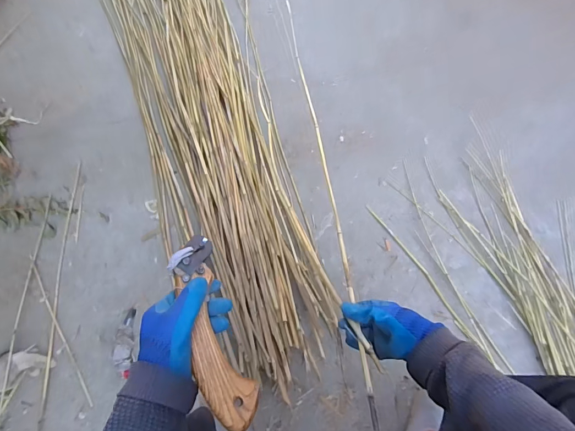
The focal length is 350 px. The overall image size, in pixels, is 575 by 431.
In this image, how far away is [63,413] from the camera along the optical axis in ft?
2.487

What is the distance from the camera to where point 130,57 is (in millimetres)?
1343

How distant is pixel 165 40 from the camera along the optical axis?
4.481ft

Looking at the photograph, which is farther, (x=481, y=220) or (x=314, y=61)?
(x=314, y=61)

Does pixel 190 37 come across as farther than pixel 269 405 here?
Yes

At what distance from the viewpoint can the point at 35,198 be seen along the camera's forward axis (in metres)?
1.037

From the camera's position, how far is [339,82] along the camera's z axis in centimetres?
137.0

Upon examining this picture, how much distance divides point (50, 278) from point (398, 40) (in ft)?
5.212

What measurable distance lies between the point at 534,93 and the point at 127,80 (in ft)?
4.919

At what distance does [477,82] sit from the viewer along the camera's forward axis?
4.581 ft

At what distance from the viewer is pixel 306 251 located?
0.970 m

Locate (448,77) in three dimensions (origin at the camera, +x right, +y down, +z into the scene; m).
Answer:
(0.631, -0.551, 1.432)

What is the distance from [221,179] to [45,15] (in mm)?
1209

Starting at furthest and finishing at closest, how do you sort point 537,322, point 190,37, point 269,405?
point 190,37 > point 537,322 > point 269,405

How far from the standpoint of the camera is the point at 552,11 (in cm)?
158.7

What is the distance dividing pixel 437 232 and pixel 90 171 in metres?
1.085

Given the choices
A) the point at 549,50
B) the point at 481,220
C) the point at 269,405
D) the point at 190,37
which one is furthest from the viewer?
the point at 549,50

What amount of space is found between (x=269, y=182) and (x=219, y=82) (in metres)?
0.457

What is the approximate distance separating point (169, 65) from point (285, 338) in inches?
41.91

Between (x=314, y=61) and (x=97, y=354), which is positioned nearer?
(x=97, y=354)

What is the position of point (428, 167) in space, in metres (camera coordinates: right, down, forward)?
(0.447, -0.156, 1.159)

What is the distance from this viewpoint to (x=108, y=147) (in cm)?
115.0

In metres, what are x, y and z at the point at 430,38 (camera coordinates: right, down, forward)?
(0.609, -0.770, 1.555)
